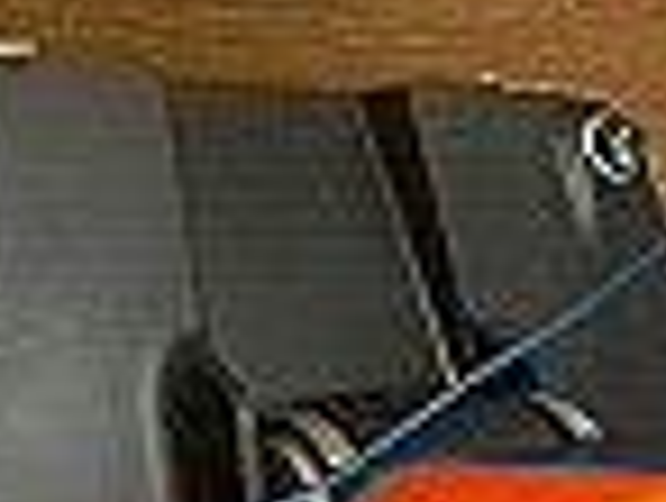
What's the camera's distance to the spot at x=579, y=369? 61.9 centimetres
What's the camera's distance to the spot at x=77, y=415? 42.0 centimetres
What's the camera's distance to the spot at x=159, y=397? 44.2 centimetres
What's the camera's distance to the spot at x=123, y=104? 50.4 centimetres
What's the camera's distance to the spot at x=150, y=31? 67.4 centimetres
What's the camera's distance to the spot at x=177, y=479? 43.0 centimetres
